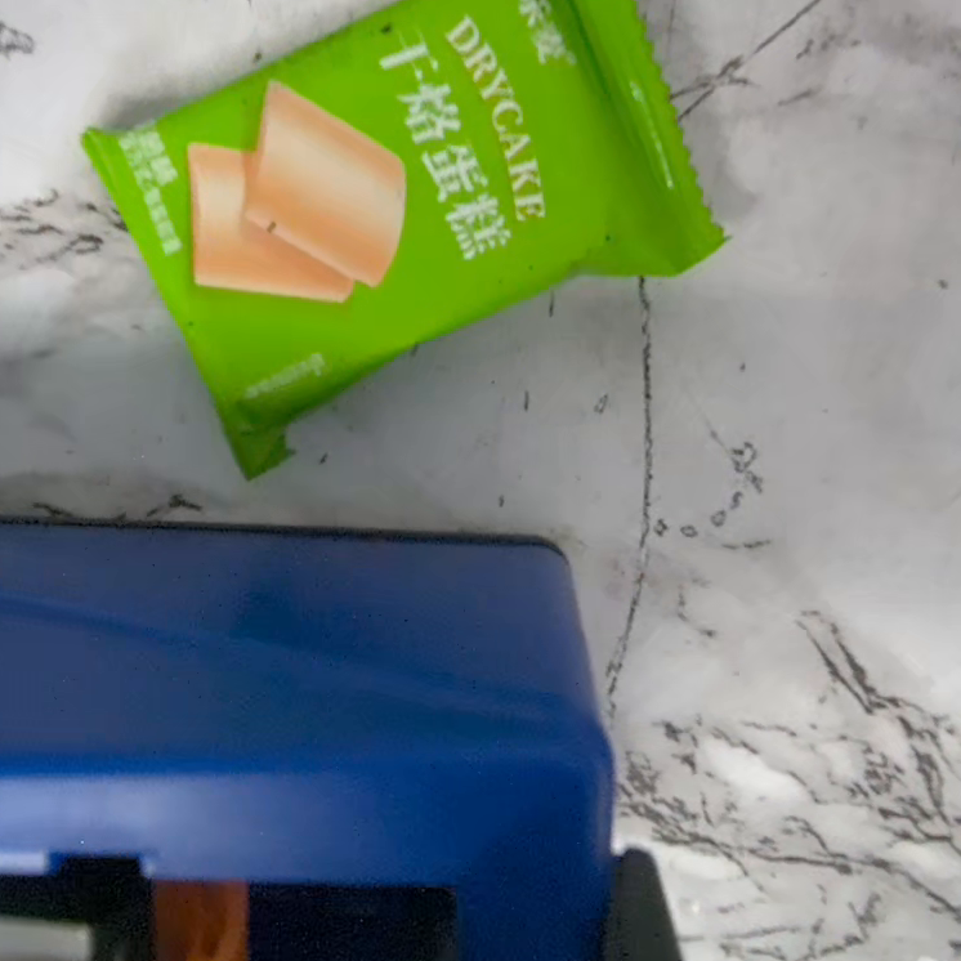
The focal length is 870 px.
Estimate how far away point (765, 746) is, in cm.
14.5
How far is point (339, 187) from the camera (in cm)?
11.7
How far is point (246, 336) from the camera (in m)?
0.12
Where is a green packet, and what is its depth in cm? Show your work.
Location: (448, 161)
Opposite edges: (159, 291), (651, 53)
Size in the image = sqrt((651 - 159)^2 + (291 - 53)^2) = 547 px
Real size ≈ 7.5 cm
Depth = focal length * real size / size in the image = 870 * 7.5 / 547 = 11.9 cm
